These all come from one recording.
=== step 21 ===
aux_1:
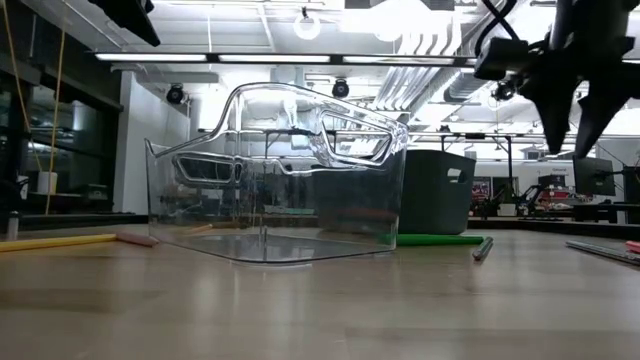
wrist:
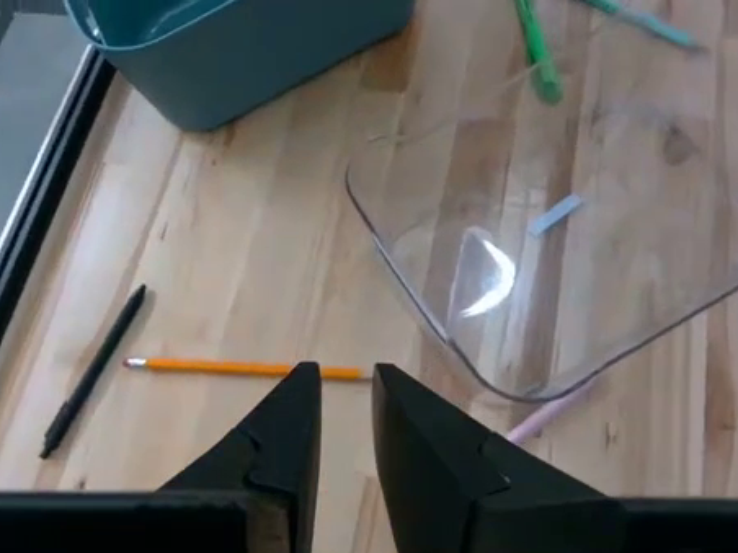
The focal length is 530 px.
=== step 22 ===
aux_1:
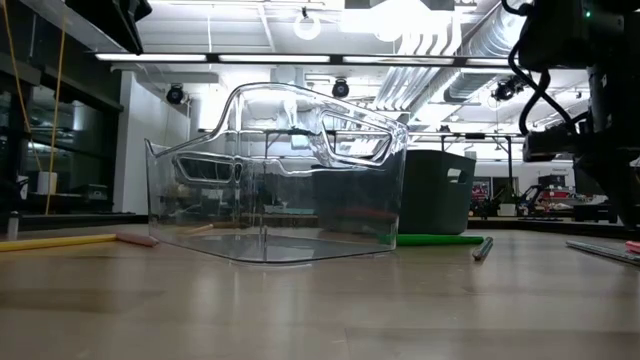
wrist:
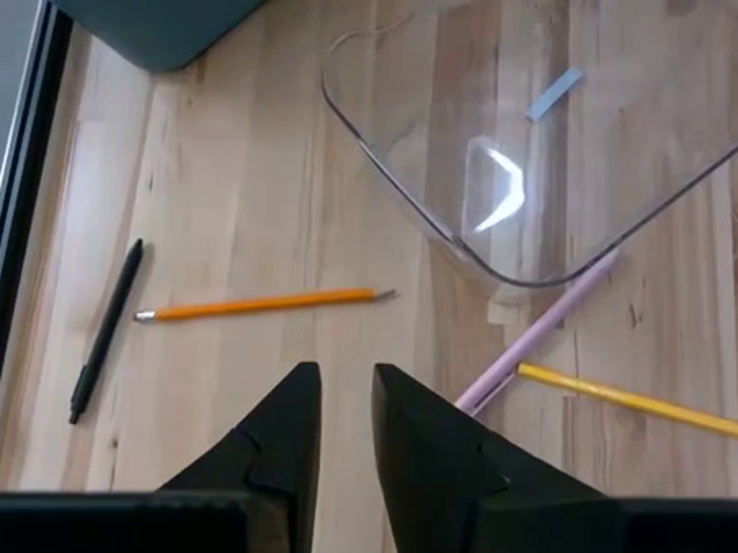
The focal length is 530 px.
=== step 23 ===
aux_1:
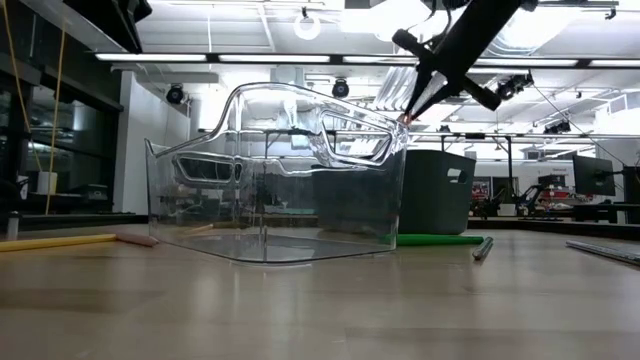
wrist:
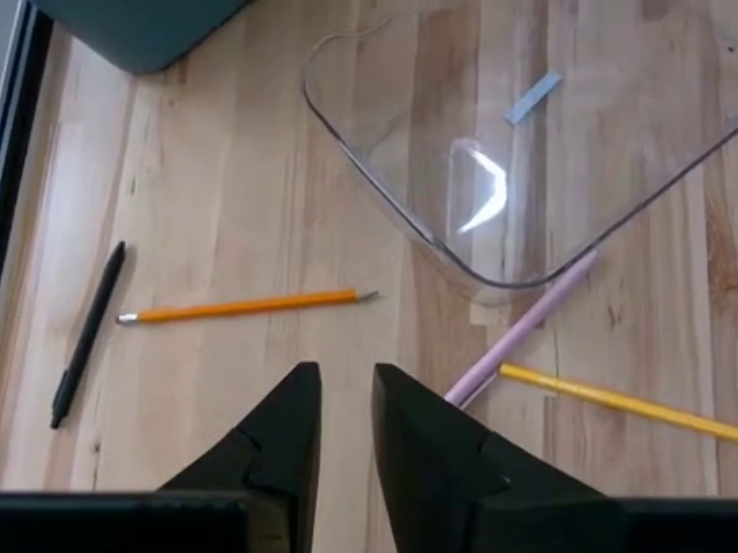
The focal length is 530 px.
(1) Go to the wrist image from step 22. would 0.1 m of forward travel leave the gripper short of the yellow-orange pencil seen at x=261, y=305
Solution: Yes
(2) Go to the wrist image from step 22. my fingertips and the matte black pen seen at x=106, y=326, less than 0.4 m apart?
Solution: Yes
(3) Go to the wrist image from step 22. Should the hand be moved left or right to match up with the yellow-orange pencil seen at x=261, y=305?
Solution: Left
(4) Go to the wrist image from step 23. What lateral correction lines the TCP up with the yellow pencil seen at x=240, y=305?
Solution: 0.056 m to the left
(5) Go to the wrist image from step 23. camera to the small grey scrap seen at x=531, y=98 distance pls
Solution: 0.351 m
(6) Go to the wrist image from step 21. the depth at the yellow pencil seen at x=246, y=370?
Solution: 0.377 m
